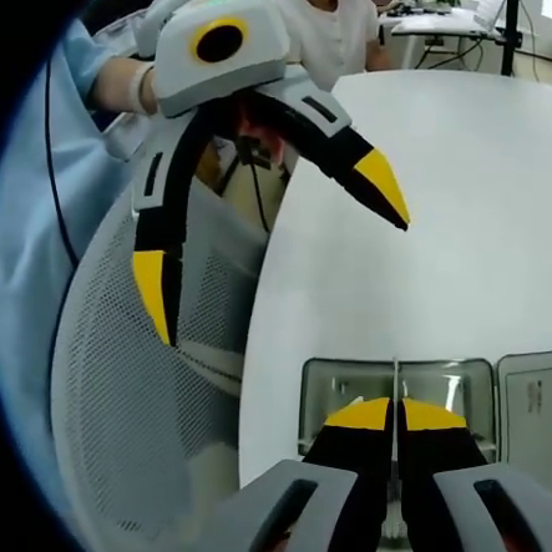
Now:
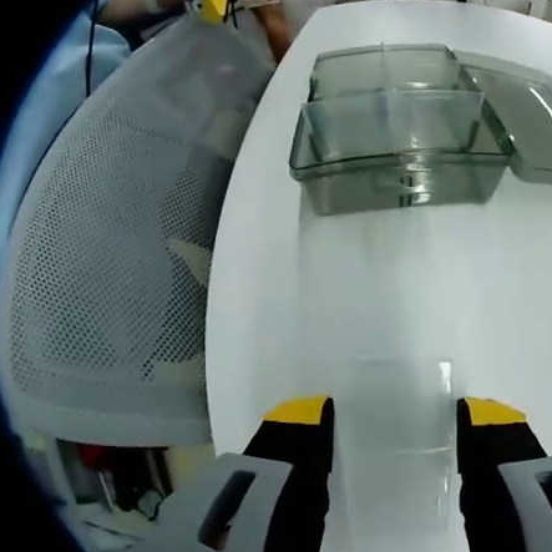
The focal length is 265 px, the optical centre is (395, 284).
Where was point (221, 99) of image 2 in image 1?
[201, 321]
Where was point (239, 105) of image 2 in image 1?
[226, 325]
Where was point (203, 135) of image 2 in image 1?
[194, 383]
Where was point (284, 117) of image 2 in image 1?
[279, 398]
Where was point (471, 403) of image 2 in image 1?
on the gripper
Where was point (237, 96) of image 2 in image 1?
[221, 310]
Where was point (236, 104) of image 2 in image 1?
[221, 324]
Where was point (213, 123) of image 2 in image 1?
[201, 364]
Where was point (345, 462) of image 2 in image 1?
out of view
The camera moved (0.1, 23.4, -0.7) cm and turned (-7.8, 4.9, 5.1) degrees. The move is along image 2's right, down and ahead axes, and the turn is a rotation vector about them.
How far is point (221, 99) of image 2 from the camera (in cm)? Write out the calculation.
Match in image 1: (201, 321)
Lens distortion: too large to triangulate
Depth ≈ 19.2 cm
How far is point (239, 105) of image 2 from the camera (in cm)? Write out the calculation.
Match in image 1: (226, 325)
Lens distortion: too large to triangulate
Depth ≈ 21.4 cm
